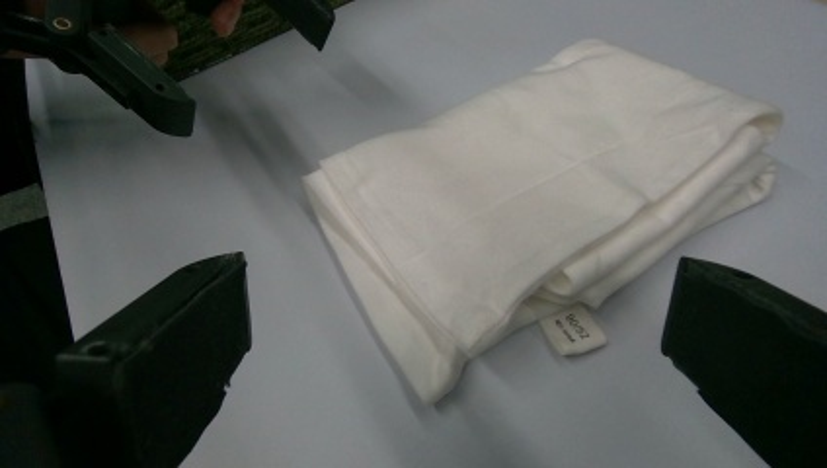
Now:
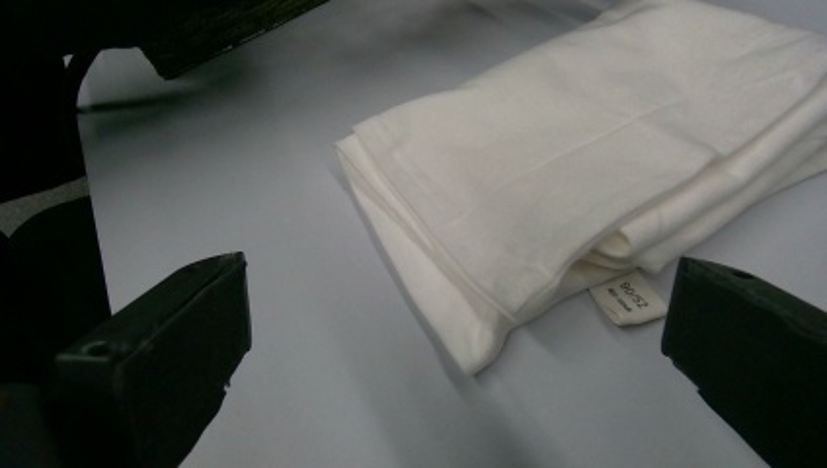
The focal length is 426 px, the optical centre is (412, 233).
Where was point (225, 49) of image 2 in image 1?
[190, 72]
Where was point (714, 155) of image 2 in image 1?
[645, 201]
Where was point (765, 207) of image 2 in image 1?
[691, 244]
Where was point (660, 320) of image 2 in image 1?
[600, 349]
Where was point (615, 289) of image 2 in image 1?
[561, 321]
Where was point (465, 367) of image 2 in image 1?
[424, 397]
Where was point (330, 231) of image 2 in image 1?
[297, 262]
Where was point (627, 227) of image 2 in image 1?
[569, 268]
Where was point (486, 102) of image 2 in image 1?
[446, 141]
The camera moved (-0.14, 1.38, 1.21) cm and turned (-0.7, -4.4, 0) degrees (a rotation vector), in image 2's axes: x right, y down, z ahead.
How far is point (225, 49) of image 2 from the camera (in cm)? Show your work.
Match in image 1: (190, 72)
Lens distortion: small
Corrected for the turn = (190, 72) rotated by (0.7, 4.4, 0) degrees = (229, 72)
Shift in y = 72 − 49 = 23 px
Pixels from centre = 72 − 233 = -161 px
Depth = (focal length × move down − pixels from centre × move ahead) ÷ shift = (426 × 1.38 − (-161) × 1.21) ÷ 23 = (587.88 − (-194.81)) ÷ 23 = 782.69 ÷ 23 = 34.0 cm
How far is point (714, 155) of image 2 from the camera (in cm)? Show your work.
Match in image 1: (645, 201)
Lens distortion: small
Corrected for the turn = (645, 201) rotated by (0.7, 4.4, 0) degrees = (690, 194)
Shift in y = 194 − 155 = 39 px
Pixels from centre = 194 − 233 = -39 px
Depth = (focal length × move down − pixels from centre × move ahead) ÷ shift = (426 × 1.38 − (-39) × 1.21) ÷ 39 = (587.88 − (-47.19)) ÷ 39 = 635.07 ÷ 39 = 16.3 cm
